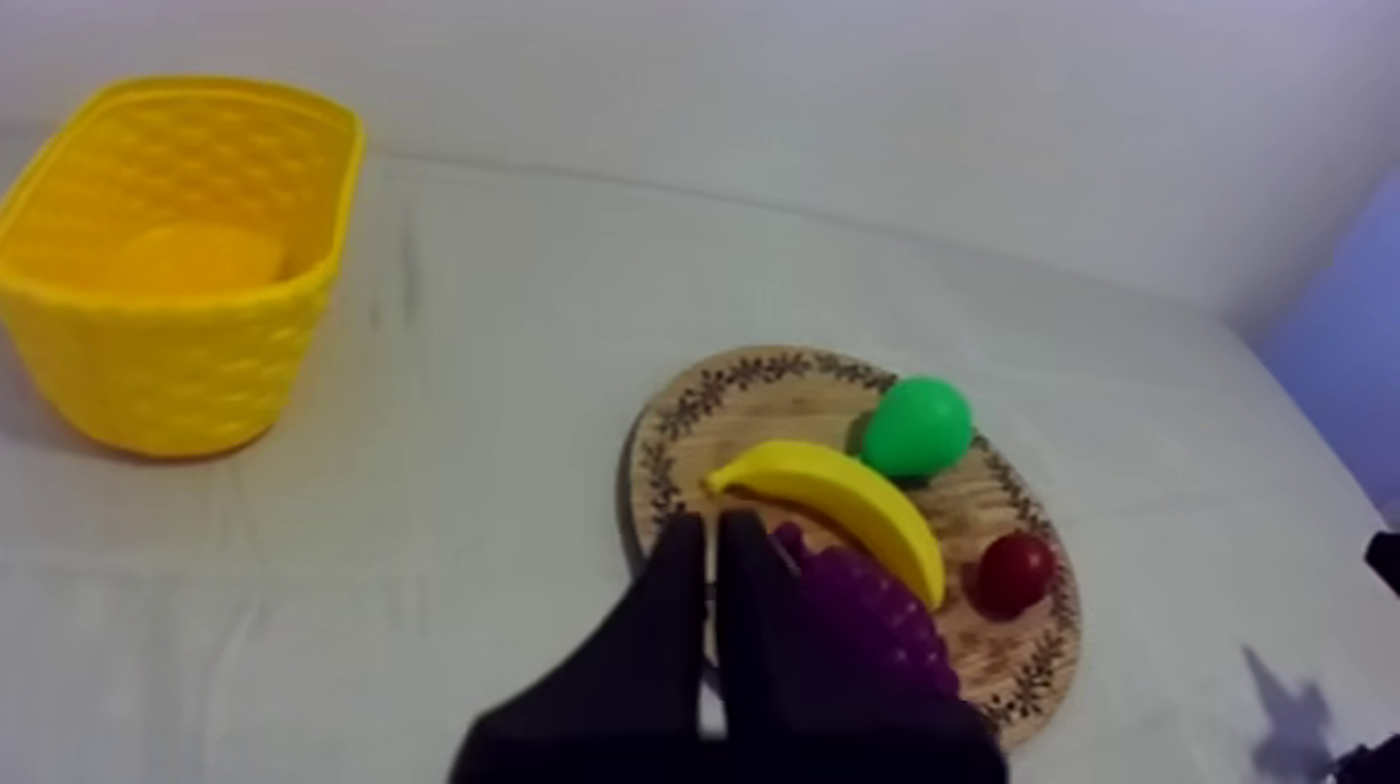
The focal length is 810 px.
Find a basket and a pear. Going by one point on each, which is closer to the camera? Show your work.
Basket: pixel (176, 261), depth ≈ 44.6 cm
Pear: pixel (919, 424), depth ≈ 53.0 cm
Compare the depths: 44.6 < 53.0
Closer: basket
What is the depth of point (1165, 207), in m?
0.946
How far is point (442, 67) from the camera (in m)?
0.609
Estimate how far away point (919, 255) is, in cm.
85.6
